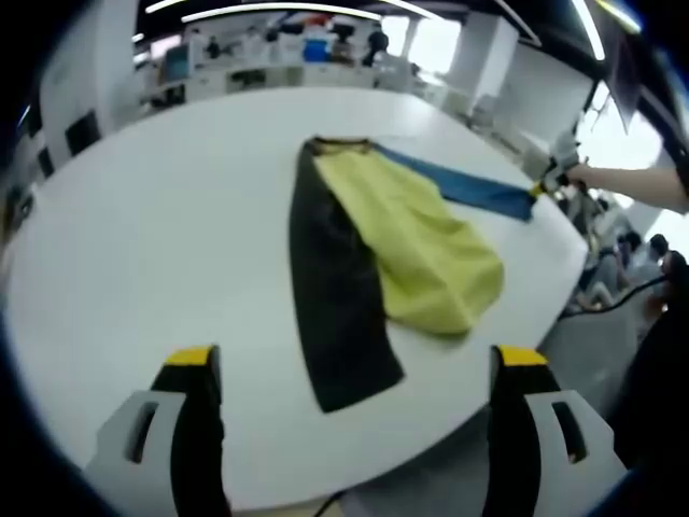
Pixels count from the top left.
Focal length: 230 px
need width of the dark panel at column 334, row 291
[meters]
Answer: I'd estimate 0.097 m.
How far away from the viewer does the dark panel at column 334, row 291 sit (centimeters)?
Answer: It's roughly 24.6 cm from the lens.
